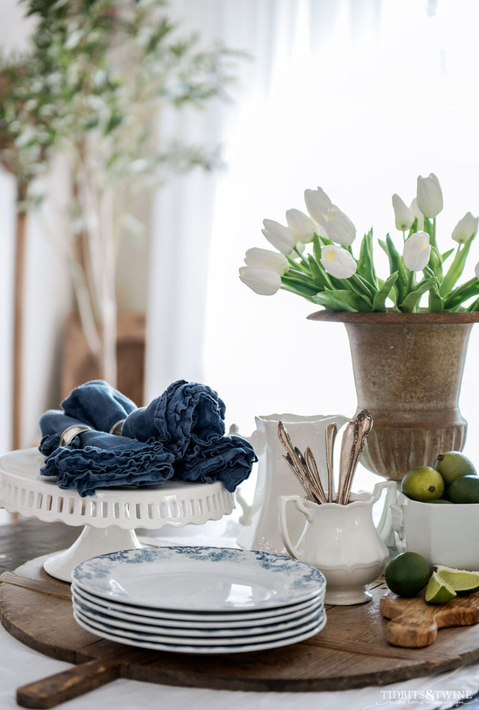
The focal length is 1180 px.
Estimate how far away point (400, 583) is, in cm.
127.3
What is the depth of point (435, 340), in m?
1.461
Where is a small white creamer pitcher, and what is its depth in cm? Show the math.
Location: (279, 475)
Endpoints: (252, 548), (302, 416)
Size in pixels = sqrt((302 - 252)^2 + (548 - 416)^2) = 141 px
True size ≈ 17.0 cm
Distance = focal length * true size / size in pixels = 1180 * 17.0 / 141 = 142.3 cm
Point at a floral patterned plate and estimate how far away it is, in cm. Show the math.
Location: (197, 616)
Endpoints: (73, 593), (319, 606)
Size in pixels = sqrt((319 - 73)^2 + (606 - 593)^2) = 246 px
True size ≈ 22.9 cm
Distance = focal length * true size / size in pixels = 1180 * 22.9 / 246 = 109.8 cm
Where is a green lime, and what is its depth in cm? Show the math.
Location: (407, 573)
Endpoints: (389, 588), (425, 560)
Size in pixels = sqrt((425 - 389)^2 + (588 - 560)^2) = 46 px
True size ≈ 4.9 cm
Distance = focal length * true size / size in pixels = 1180 * 4.9 / 46 = 125.7 cm
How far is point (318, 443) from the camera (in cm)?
143.1
